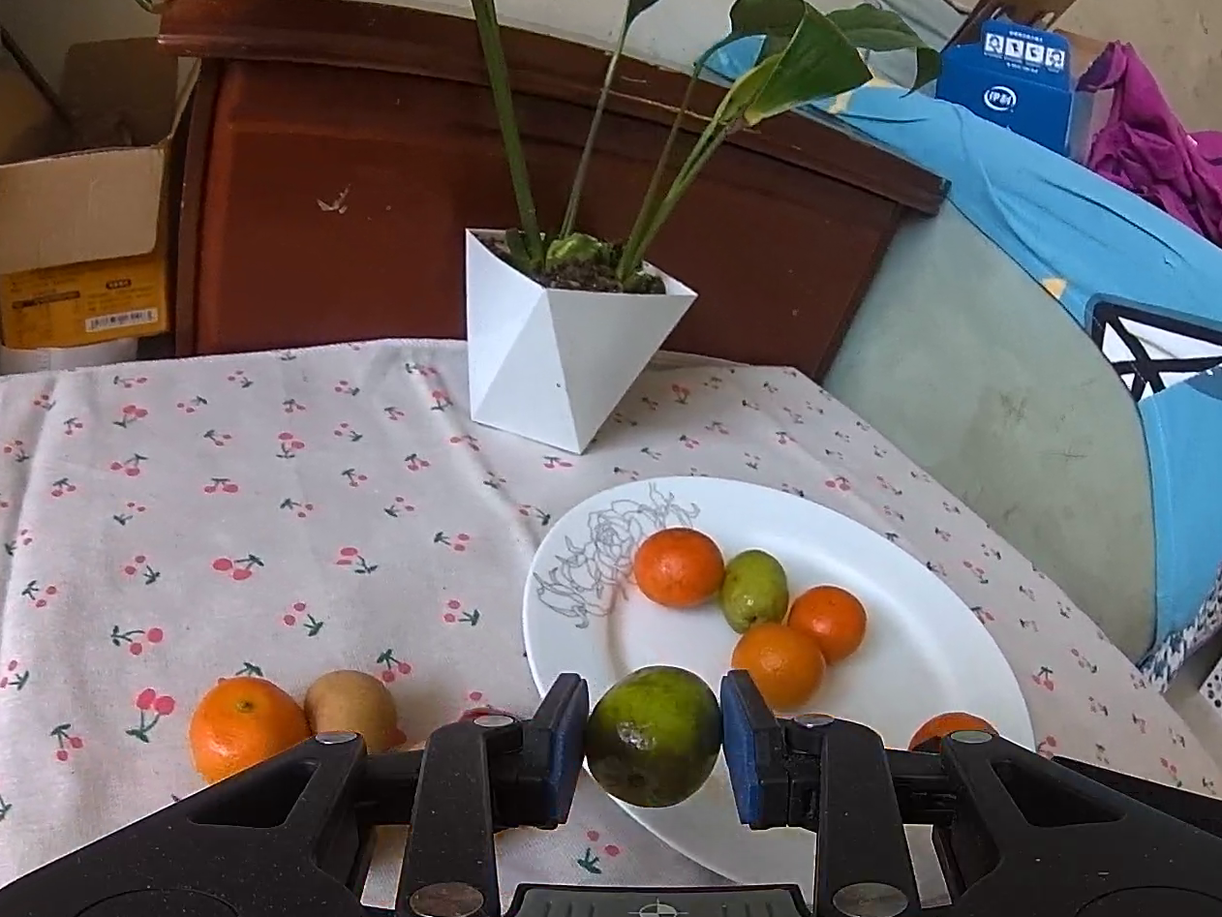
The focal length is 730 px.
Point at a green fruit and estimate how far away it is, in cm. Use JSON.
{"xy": [656, 732], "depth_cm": 13.3}
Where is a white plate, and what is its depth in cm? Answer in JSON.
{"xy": [925, 661], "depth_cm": 28.5}
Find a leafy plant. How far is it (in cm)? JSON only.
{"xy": [811, 54], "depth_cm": 14.4}
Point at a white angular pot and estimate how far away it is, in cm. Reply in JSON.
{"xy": [553, 355], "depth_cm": 29.9}
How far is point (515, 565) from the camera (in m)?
0.260
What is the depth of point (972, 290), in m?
0.451
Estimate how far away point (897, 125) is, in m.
0.482
